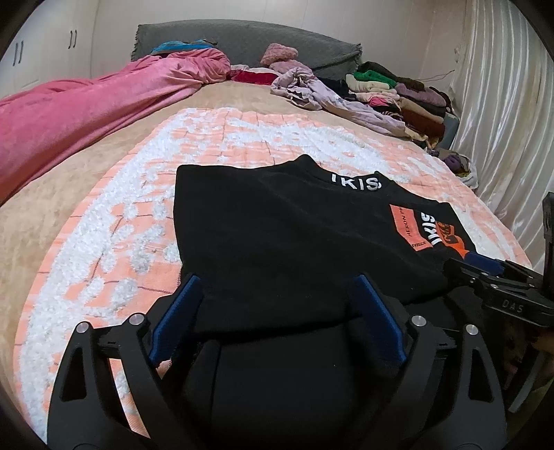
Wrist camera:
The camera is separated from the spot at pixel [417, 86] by 133.3 centimetres.
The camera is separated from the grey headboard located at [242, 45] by 137.1 centimetres.
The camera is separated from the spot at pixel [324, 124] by 55.3 centimetres.
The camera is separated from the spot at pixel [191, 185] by 18.1 centimetres.
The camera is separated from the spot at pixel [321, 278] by 13.8 centimetres.
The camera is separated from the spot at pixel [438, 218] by 25.6 centimetres.
